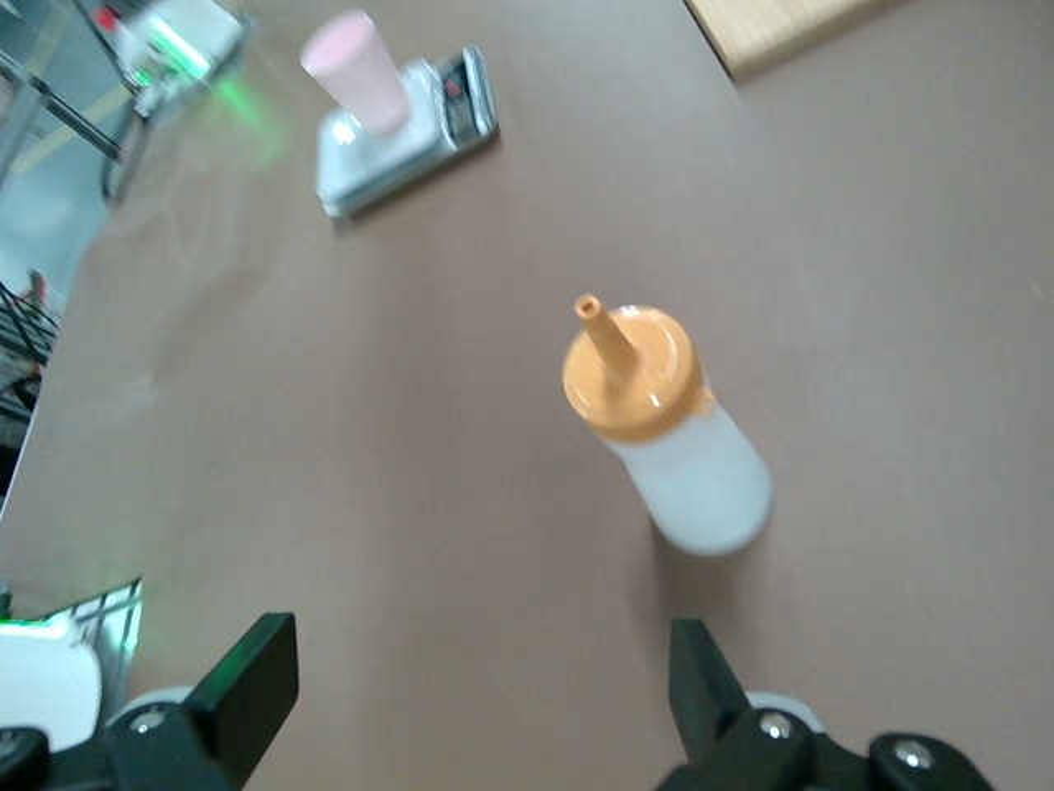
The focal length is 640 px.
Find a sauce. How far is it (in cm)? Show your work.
Location: (669, 434)
Endpoints: (617, 454), (709, 387)
Span in the image = sqrt((709 - 617)^2 + (454 - 387)^2) = 114 px
Physical span: about 4.6 cm
Distance = focal length * physical span / span in the image = 640 * 4.6 / 114 = 25.8 cm
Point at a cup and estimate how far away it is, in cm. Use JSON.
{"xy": [359, 68], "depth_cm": 58.2}
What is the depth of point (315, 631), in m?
0.454
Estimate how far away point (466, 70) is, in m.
0.664
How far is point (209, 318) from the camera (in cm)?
70.7
